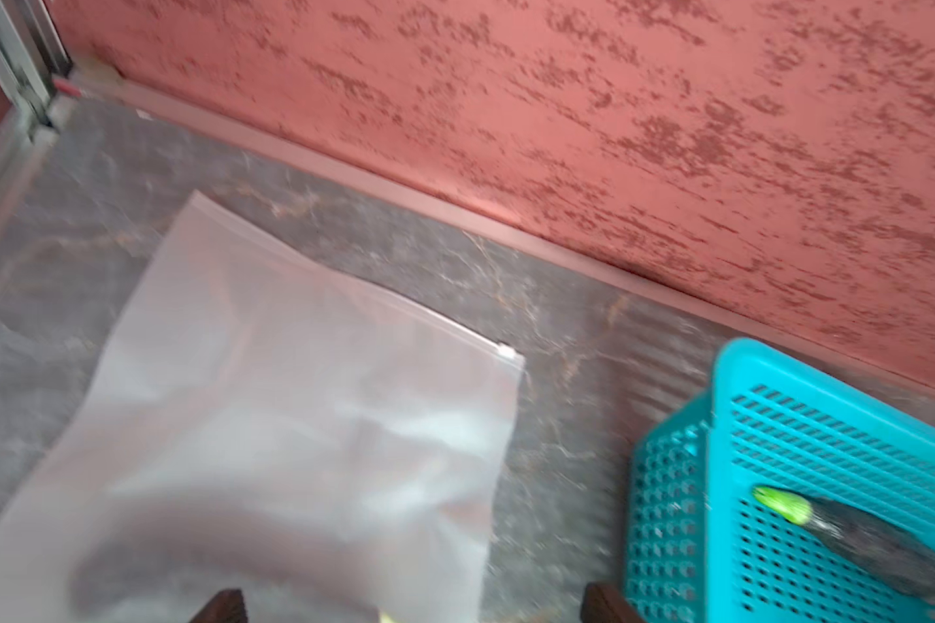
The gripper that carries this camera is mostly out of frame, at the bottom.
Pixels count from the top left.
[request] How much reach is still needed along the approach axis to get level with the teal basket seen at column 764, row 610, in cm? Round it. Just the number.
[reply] 15
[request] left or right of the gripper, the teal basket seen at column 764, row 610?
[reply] right
